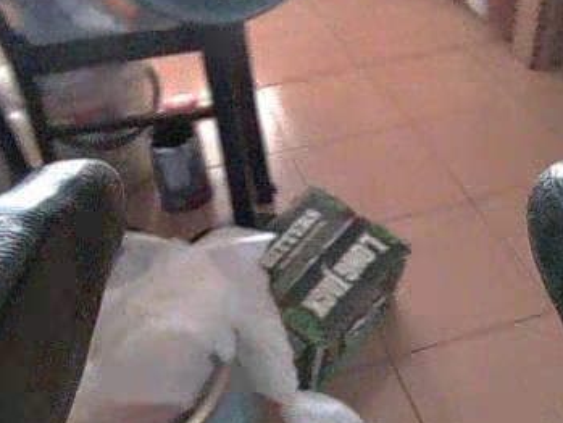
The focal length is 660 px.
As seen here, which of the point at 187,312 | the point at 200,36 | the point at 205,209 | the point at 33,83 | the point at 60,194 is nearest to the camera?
the point at 60,194

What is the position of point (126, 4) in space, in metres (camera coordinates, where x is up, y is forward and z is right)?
(0.295, 0.919, -0.220)

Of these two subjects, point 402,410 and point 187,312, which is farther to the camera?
point 402,410

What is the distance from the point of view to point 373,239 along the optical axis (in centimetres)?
96.4

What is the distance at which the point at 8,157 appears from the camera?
101.9cm

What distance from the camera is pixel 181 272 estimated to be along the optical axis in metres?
0.57

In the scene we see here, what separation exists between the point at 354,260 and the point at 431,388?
21.0cm

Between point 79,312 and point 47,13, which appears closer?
point 79,312

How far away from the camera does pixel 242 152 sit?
925 millimetres

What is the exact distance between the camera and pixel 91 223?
88 millimetres

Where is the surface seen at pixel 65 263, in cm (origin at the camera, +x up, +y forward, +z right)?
(-0.6, 7.8, -2.5)

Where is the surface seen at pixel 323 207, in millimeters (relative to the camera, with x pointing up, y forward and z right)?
(7, 995, 64)

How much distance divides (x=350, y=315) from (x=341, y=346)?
2.00 inches

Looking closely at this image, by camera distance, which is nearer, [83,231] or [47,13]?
[83,231]

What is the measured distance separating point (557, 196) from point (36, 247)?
0.06m

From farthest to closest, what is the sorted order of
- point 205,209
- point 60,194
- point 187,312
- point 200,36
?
point 205,209 → point 200,36 → point 187,312 → point 60,194

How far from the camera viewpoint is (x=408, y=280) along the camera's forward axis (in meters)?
1.09

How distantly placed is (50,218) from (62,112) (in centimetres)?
107.8

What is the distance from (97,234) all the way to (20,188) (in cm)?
1.2

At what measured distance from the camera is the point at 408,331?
1.02 metres

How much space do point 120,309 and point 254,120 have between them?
0.59m

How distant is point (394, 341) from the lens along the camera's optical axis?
1.01 m

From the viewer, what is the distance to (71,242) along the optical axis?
80 millimetres
